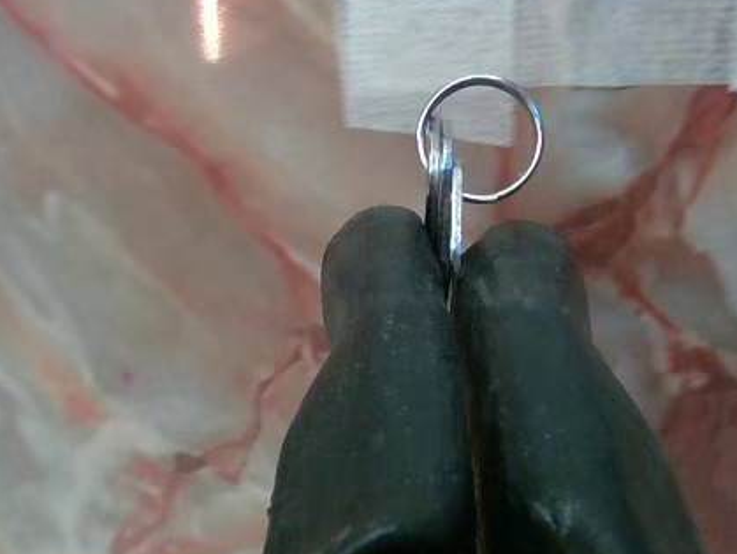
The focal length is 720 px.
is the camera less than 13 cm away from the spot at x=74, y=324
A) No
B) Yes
A

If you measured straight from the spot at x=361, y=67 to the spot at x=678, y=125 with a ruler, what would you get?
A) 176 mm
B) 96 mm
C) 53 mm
C

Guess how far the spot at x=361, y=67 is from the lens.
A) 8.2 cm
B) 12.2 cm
B

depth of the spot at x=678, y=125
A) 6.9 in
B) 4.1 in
B

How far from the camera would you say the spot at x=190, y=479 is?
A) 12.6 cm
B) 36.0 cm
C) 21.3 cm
C

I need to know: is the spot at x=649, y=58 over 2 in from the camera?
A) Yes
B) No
A

